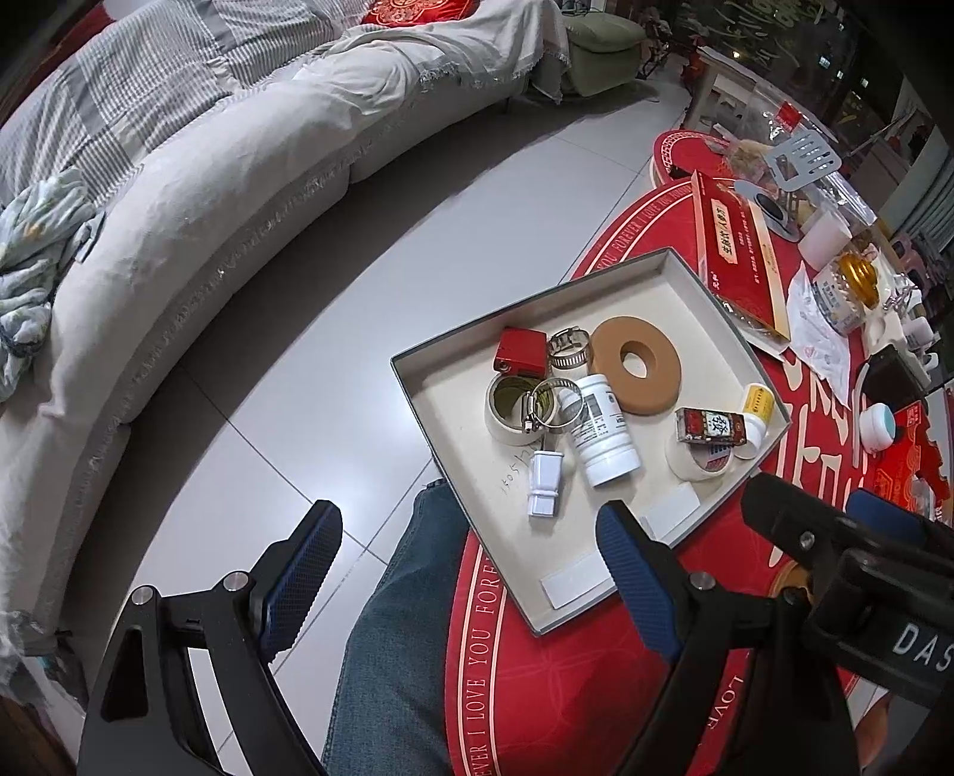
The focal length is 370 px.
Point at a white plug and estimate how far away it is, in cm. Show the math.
Location: (546, 484)
Edge pixels: (542, 518), (547, 451)
Size in the image = √((547 − 542)² + (518 − 451)²) = 67 px
True size ≈ 4.2 cm
Depth = focal length × true size ÷ size in the image = 370 × 4.2 ÷ 67 = 23.2 cm
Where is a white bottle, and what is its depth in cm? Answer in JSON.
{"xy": [603, 430], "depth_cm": 22.3}
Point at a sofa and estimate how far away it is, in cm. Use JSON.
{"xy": [208, 238], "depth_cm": 48.2}
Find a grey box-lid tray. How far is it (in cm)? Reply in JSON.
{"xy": [680, 311], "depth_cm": 30.7}
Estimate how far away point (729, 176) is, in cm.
51.6
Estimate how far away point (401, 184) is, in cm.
95.7
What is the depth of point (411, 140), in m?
0.799
